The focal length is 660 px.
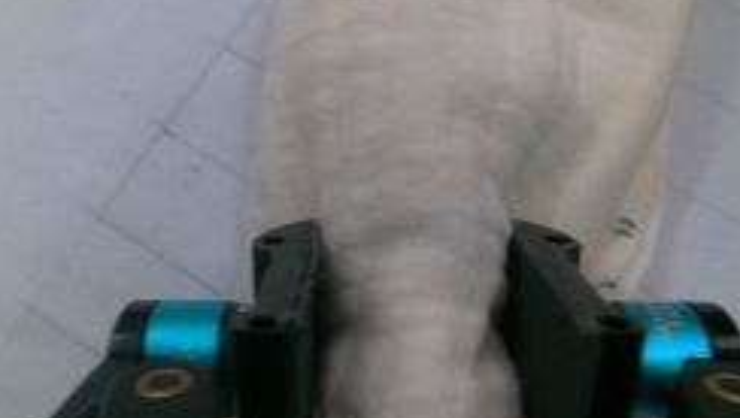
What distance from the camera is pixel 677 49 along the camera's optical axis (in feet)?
0.345

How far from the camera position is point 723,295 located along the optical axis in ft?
0.382

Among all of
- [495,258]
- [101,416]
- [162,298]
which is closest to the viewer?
[101,416]

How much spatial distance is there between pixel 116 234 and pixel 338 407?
2.25 inches

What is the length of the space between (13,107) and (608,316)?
10.9 centimetres

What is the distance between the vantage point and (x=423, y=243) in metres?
0.083

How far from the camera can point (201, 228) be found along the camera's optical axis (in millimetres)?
115

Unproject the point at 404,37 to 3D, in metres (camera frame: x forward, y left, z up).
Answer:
(0.095, -0.005, 0.024)

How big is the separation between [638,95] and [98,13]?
9.9 centimetres

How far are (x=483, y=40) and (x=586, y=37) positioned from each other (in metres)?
0.018

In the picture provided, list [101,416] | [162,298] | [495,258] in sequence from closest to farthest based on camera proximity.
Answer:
[101,416], [495,258], [162,298]

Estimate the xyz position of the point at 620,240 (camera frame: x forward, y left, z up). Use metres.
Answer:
(0.103, -0.039, -0.005)

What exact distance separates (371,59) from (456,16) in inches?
0.55

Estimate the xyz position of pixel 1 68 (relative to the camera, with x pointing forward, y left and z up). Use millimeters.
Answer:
(122, 70, 27)

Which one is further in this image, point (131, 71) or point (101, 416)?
point (131, 71)

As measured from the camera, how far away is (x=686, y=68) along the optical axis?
0.131 metres

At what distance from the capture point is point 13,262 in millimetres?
111

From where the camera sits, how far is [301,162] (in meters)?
0.097

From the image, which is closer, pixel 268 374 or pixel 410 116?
pixel 268 374

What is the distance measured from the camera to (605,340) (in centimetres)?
6.3

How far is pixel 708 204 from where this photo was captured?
4.80 inches

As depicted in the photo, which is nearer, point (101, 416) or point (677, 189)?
point (101, 416)
